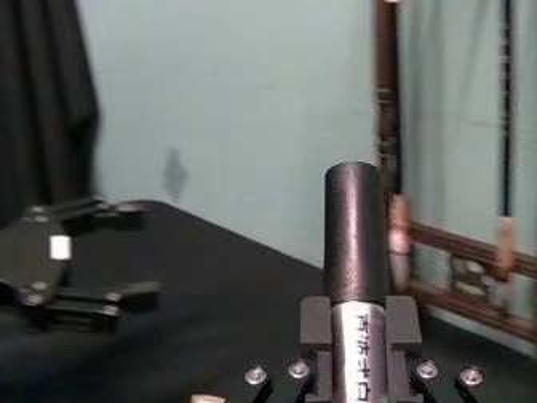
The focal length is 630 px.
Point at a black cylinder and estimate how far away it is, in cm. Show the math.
Location: (355, 215)
Endpoints: (325, 233), (384, 233)
Apparent size = 384 − 325 = 59 px
True size ≈ 1.6 cm
Distance from the camera = focal length × true size / apparent size = 630 × 1.6 / 59 = 17.1 cm
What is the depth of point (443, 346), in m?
0.492
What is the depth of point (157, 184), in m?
0.899
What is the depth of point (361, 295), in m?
0.157
